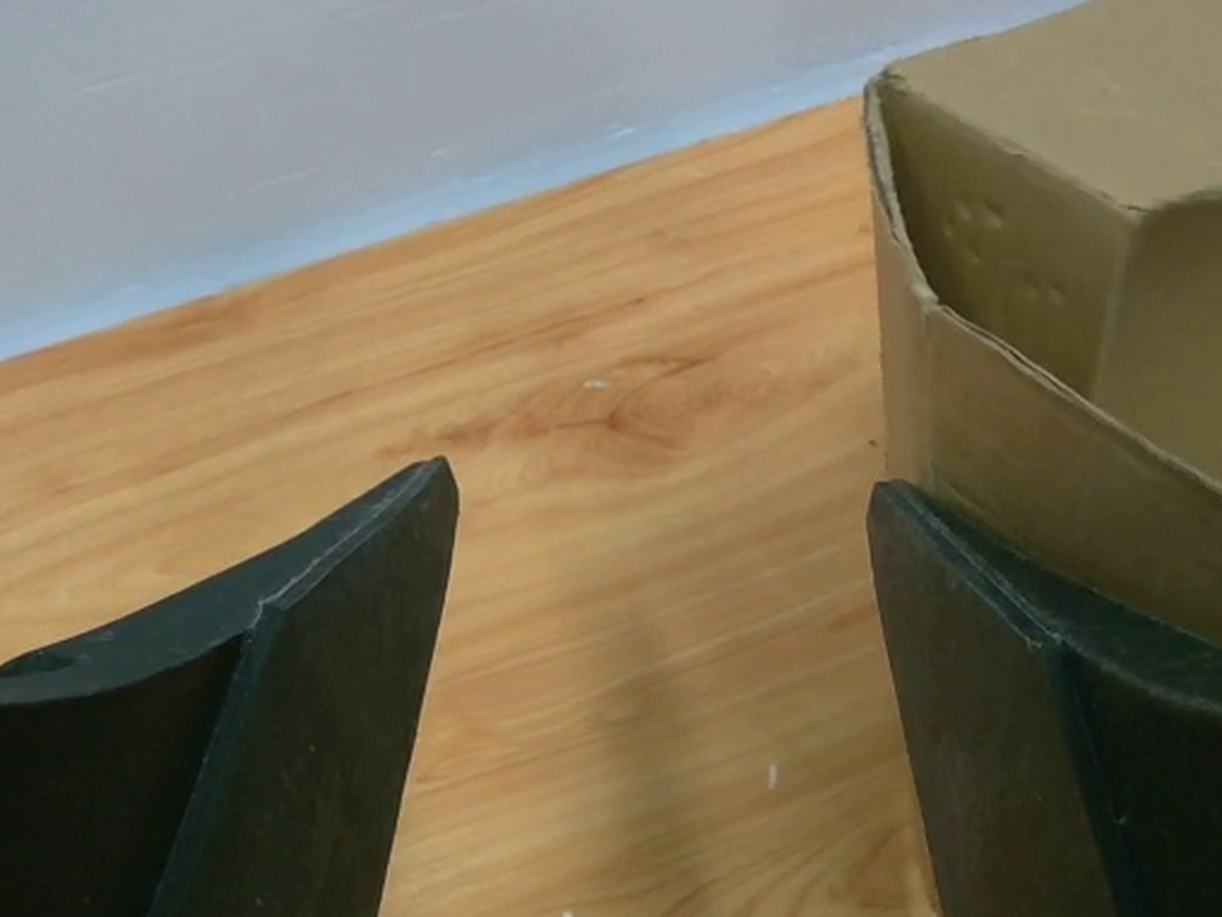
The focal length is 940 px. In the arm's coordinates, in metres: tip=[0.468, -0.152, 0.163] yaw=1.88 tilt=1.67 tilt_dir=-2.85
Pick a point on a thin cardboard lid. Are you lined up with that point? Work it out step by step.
Thin cardboard lid: pixel (1220, 27)
Where the gripper would land if lowered vertically: (728, 829)
Offset right in the picture ≈ 0.087 m
Offset up in the picture ≈ 0.037 m
Picture right, in the arm's axes = (cos(yaw), sin(yaw)) = (cos(1.88), sin(1.88)) = (-0.304, 0.953)
Picture up, in the arm's axes = (-sin(yaw), cos(yaw)) = (-0.953, -0.304)
Move = offset right × picture right + offset up × picture up = 0.087 × (-0.304, 0.953) + 0.037 × (-0.953, -0.304) = (-0.062, 0.072) m
Goal = tip + move = (0.468, -0.152) + (-0.062, 0.072) = (0.406, -0.080) m
Distance to move = √((-0.062)² + 0.072²) = 0.095 m
Lined up (within 0.02 m)? 0.095 ≥ 0.02, so no
